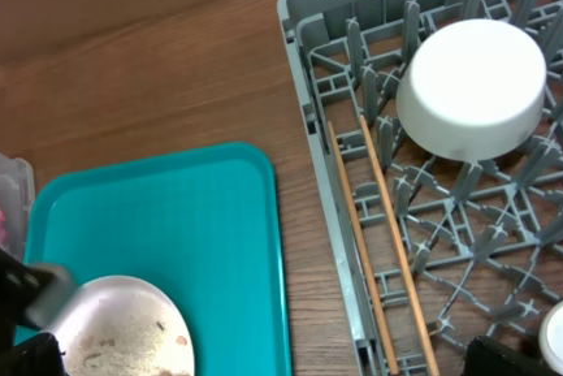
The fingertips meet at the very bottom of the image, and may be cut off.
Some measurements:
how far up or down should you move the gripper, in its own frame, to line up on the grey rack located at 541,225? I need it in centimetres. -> Down: 9.3 cm.
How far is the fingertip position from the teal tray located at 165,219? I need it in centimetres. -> About 39.1 cm.
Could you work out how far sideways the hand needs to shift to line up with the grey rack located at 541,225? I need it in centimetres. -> Right: 23.6 cm.
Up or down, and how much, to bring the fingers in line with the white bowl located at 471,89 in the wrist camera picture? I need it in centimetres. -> Up: 1.7 cm.
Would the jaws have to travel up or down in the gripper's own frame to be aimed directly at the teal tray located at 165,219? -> Down.
